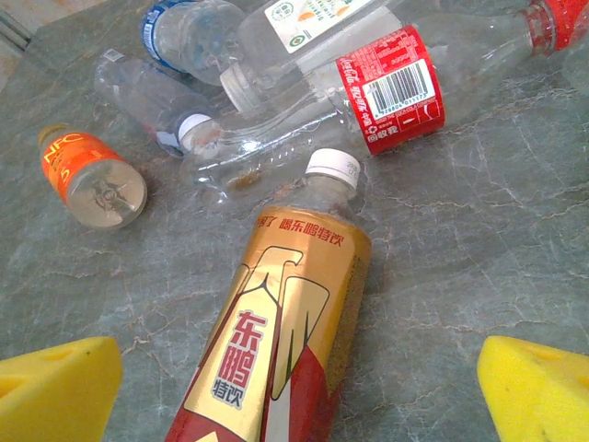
**Question:** If the photo were read like a map with north at the top, which of the gold-labelled bottle seen at (267, 382) or the white label seen at (406, 87) would be further south?
**Answer:** the gold-labelled bottle

**Question:** Sweeping left in the camera image, does the gripper travel toward or away from the white label seen at (406, 87)?
**Answer:** away from

**Question:** Which of the blue-capped bottle seen at (190, 36) or the gold-labelled bottle seen at (267, 382) leaves more empty space between itself and the top of the image?
**Answer:** the gold-labelled bottle

**Question:** Suppose the blue-capped bottle seen at (190, 36) gets packed so it sits right over the white label seen at (406, 87). In the photo, does the blue-capped bottle seen at (190, 36) move right or left?
**Answer:** right

**Question:** Suppose the picture is shown in a mirror. Does the blue-capped bottle seen at (190, 36) then appear on the right?
**Answer:** yes

**Question:** Moving straight from the camera at a steady speed, which of the white label seen at (406, 87) or the blue-capped bottle seen at (190, 36) would be reached sooner?
**Answer:** the white label

